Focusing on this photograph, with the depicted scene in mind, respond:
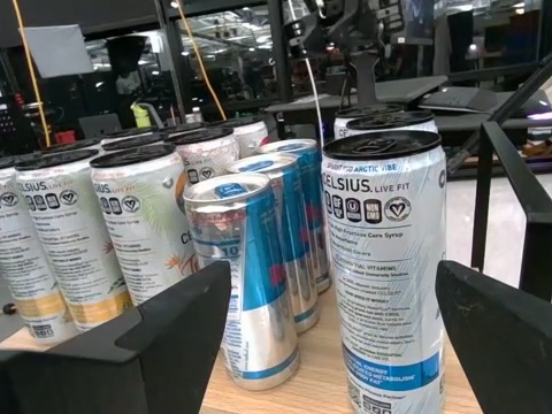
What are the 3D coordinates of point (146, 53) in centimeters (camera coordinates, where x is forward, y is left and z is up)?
(343.7, 116.6, 139.1)

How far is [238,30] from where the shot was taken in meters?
3.31

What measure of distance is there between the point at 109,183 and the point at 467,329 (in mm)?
209

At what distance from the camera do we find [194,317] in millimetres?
79

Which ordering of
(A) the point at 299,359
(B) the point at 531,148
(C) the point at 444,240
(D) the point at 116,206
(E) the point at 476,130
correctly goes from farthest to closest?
(E) the point at 476,130 > (B) the point at 531,148 > (A) the point at 299,359 > (D) the point at 116,206 > (C) the point at 444,240

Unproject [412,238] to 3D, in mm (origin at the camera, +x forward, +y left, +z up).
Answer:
(158, -59, -14)

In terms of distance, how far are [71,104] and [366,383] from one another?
3.74m

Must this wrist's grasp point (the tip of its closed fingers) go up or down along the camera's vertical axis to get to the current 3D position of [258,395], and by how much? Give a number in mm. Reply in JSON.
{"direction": "down", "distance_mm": 104}

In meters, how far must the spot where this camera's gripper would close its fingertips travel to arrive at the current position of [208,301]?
0.04

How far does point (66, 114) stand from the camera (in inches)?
129.92

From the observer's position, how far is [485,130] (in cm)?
26.5

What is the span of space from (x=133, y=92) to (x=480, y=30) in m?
3.17

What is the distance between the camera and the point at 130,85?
3.48 m

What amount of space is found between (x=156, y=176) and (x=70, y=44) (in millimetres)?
3716

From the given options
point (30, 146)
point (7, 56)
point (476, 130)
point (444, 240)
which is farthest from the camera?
point (7, 56)

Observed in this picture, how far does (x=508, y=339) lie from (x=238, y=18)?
3629 mm

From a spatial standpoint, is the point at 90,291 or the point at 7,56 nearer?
the point at 90,291

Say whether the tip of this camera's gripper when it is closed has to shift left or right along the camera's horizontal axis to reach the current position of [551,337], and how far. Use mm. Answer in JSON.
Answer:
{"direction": "right", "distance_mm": 31}

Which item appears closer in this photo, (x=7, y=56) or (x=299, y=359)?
(x=299, y=359)

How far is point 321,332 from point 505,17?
3.83 metres

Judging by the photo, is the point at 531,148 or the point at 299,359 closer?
the point at 299,359

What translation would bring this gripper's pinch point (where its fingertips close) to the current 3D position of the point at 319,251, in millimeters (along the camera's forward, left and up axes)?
(206, -21, -17)

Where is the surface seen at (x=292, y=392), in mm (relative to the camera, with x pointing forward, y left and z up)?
(240, -11, -121)

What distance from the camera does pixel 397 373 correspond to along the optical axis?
0.607ft

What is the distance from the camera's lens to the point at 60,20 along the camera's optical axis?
10.948ft

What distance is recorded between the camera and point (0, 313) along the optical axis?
6.744ft

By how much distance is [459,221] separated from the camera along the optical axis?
0.54 m
